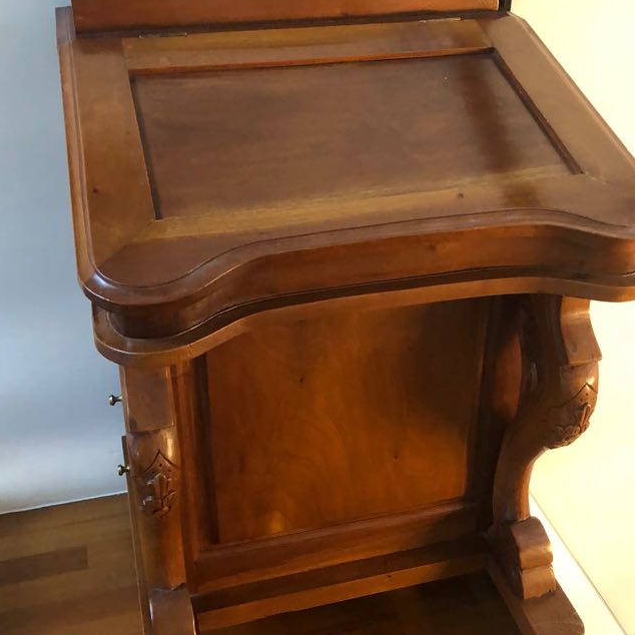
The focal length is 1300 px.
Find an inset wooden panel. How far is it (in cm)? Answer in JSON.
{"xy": [334, 132], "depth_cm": 132.4}
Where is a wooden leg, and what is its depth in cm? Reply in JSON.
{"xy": [163, 578], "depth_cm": 148.7}
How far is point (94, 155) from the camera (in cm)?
125.7
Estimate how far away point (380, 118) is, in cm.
134.7
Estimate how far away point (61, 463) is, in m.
1.933
